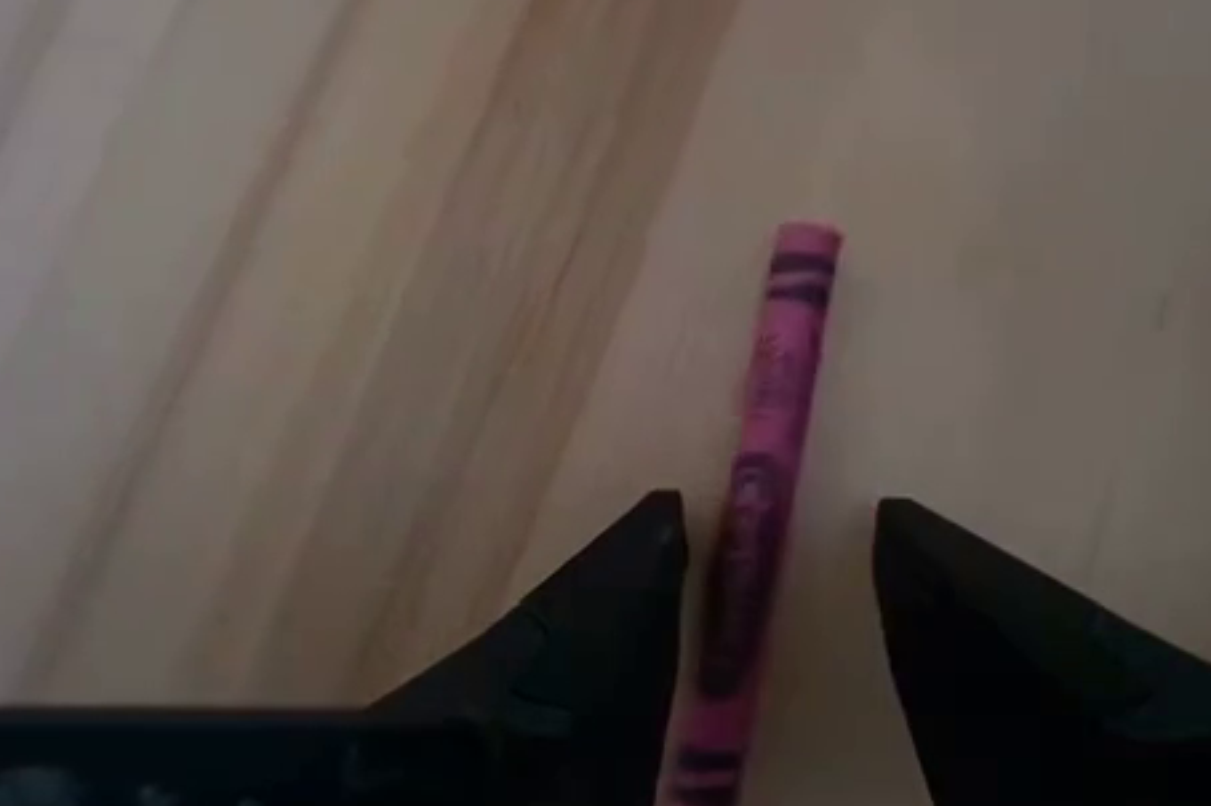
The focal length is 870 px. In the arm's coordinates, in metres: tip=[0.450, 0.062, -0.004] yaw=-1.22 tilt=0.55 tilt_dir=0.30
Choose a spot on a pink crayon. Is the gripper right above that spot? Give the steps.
Pink crayon: at (756, 449)
Going straight down, the gripper lands at: (784, 542)
Gap right in the image ≈ -0.004 m
Gap up in the image ≈ 0.011 m
Image right, in the arm's axes = (cos(yaw), sin(yaw)) = (cos(-1.22), sin(-1.22)) = (0.344, -0.939)
Image up, in the arm's axes = (-sin(yaw), cos(yaw)) = (0.939, 0.344)
Move = gap right × image right + gap up × image up = -0.004 × (0.344, -0.939) + 0.011 × (0.939, 0.344) = (0.009, 0.008) m
Target = tip + move = (0.450, 0.062) + (0.009, 0.008) = (0.459, 0.070) m
Distance to move = √(0.009² + 0.008²) = 0.012 m
Lined up (within 0.02 m)? 0.012 < 0.02, so yes
